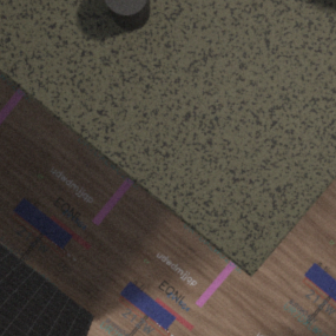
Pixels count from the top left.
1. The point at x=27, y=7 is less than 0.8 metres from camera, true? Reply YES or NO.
YES
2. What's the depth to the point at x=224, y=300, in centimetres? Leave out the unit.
106.9
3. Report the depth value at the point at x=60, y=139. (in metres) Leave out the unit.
1.050
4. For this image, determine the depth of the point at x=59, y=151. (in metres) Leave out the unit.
1.051
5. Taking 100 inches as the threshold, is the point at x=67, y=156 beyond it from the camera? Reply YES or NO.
NO
